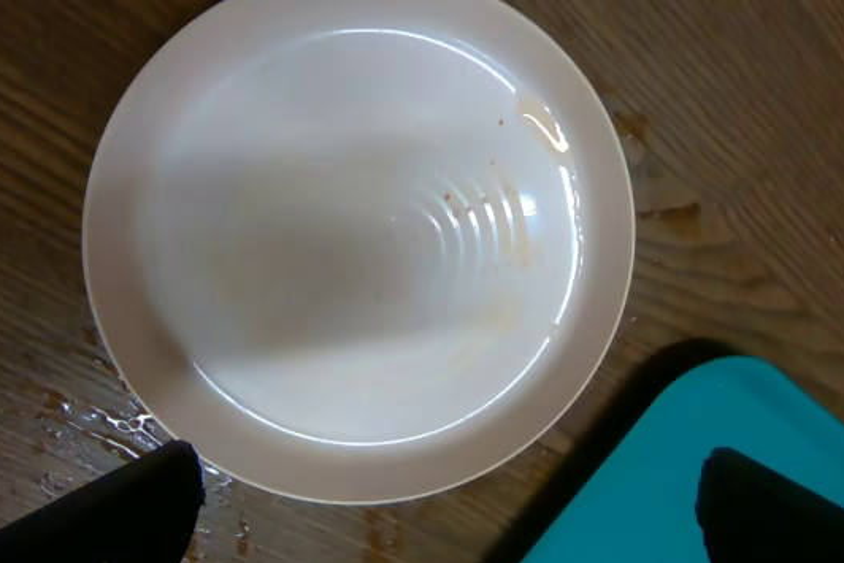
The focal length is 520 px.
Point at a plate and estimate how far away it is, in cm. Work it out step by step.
Location: (360, 238)
Edges: (83, 252), (633, 252)
Apparent size = 633 - 83 = 550 px
True size ≈ 18.6 cm
Distance = focal length * true size / apparent size = 520 * 18.6 / 550 = 17.6 cm
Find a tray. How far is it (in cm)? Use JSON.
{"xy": [686, 436], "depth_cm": 26.5}
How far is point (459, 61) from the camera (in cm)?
18.0
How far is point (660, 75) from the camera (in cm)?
21.3
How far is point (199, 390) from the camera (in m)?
0.19
